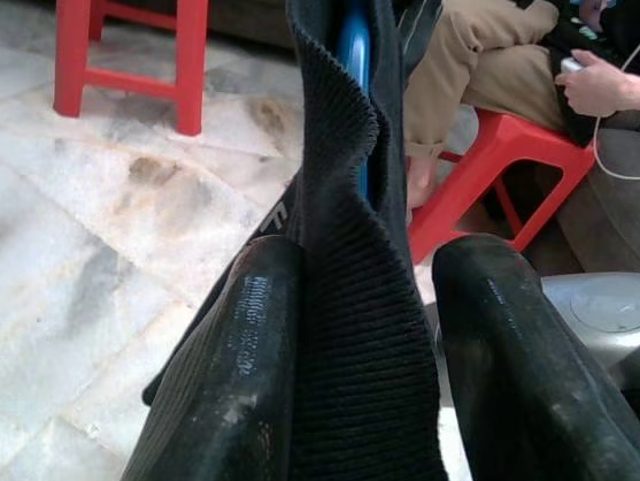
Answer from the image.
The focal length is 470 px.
Question: For this image, is the spot at pixel (x=107, y=191) less than 200cm away from the camera?
Options: Yes | No
Answer: Yes

Question: Can you see whether the spot at pixel (x=272, y=247) or the spot at pixel (x=8, y=109) is farther from the camera?
Options: the spot at pixel (x=272, y=247) | the spot at pixel (x=8, y=109)
Answer: the spot at pixel (x=8, y=109)

Question: If you measured straight from the spot at pixel (x=334, y=162) to the spot at pixel (x=8, y=109) with a ruler, what would you get?
Options: 55cm | 120cm
Answer: 120cm

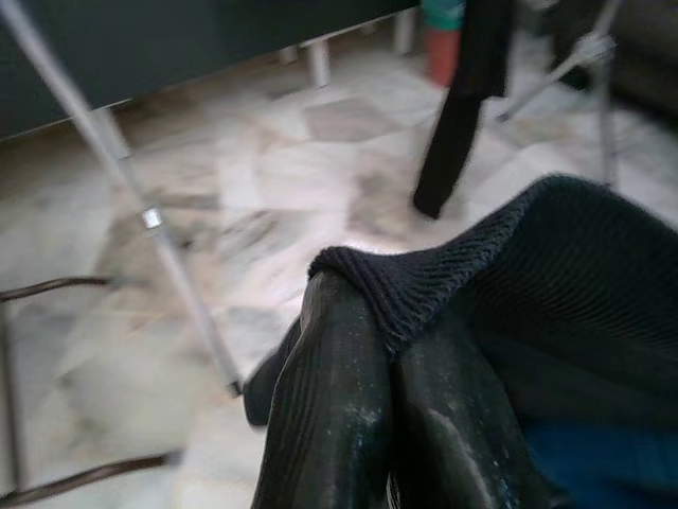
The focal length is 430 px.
Question: For this image, is the spot at pixel (x=120, y=244) less than 80cm away from the camera?
Options: Yes | No
Answer: No

Question: Can you see whether the spot at pixel (x=191, y=374) or the spot at pixel (x=157, y=237) is farther from the camera?
Options: the spot at pixel (x=157, y=237) | the spot at pixel (x=191, y=374)
Answer: the spot at pixel (x=191, y=374)

Question: If you measured straight from the spot at pixel (x=107, y=358) to the spot at pixel (x=191, y=374) with a ruler, what would you get?
Options: 11cm | 30cm | 18cm | 7cm
Answer: 18cm

